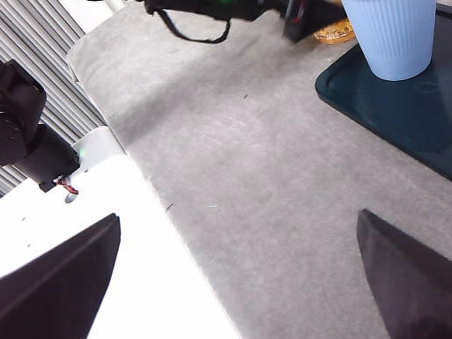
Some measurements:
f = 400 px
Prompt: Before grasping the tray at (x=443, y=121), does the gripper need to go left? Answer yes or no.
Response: no

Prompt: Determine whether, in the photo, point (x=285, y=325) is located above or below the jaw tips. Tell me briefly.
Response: Point (x=285, y=325) appears below the jaw tips in the photo.

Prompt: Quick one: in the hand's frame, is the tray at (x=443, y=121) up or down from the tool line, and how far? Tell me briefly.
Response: Move 1.6 in down.

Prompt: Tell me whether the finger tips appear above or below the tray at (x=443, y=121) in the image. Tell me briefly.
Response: The finger tips appear below the tray at (x=443, y=121) in the image.

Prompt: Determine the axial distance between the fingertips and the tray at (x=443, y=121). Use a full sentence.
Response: Ignoring sideways offset, the tray at (x=443, y=121) is ahead of the fingertips along the approach axis by 7.9 in.

